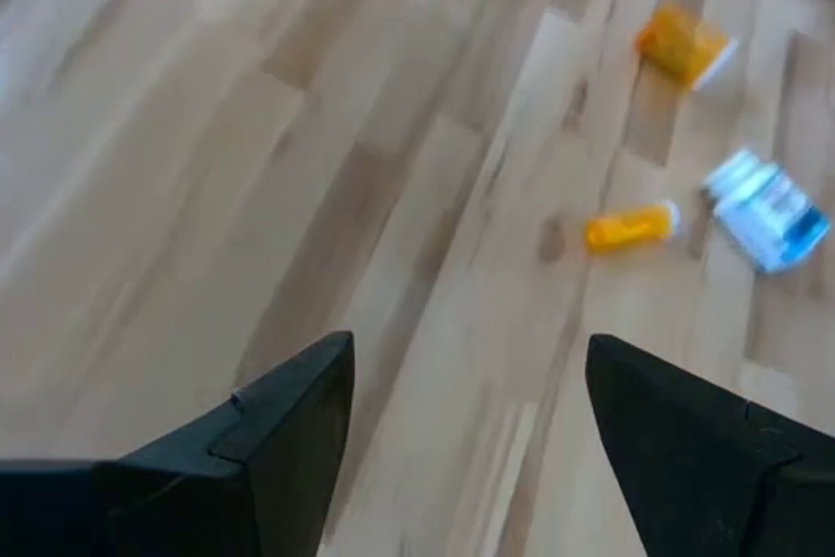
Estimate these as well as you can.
the white bottle seen at (768,214) broader than 100mm
(Y/N)
N.
The orange white-capped bottle seen at (649,222) — depth? I need it in mm.
Approx. 367mm.
How long is the white bottle seen at (768,214) at its longest point? I need it in mm.
Approx. 86mm.
Report the depth value at the white bottle seen at (768,214). I need it in mm.
Approx. 368mm.
